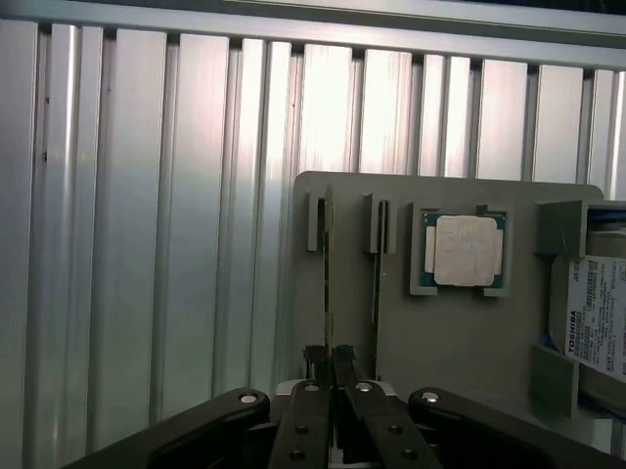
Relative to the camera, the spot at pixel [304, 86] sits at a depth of 25.2 cm.
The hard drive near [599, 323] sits 20.5 cm from the camera.
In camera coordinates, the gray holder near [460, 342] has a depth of 25.0 cm.
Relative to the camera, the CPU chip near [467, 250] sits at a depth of 23.7 cm.
